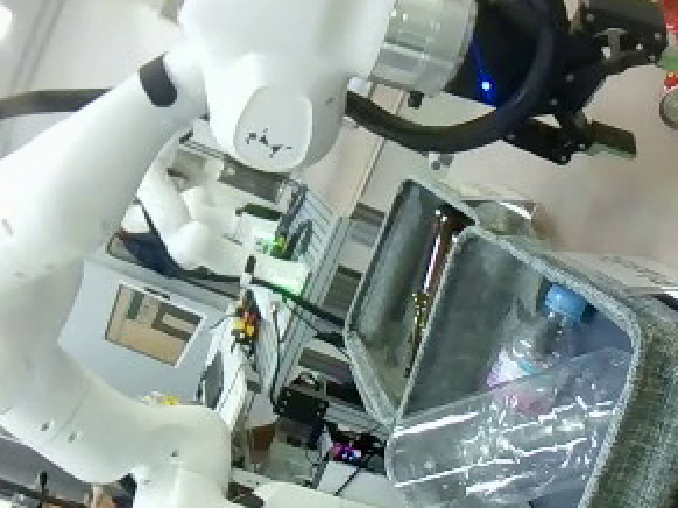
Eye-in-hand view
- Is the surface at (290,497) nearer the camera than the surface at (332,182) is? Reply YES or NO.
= YES.
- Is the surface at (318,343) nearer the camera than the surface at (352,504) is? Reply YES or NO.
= NO.
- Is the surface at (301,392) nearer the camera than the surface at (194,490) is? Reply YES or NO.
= NO.
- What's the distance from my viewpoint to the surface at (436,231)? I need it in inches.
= 38.1
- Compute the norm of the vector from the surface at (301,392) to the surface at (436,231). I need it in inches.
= 73.0
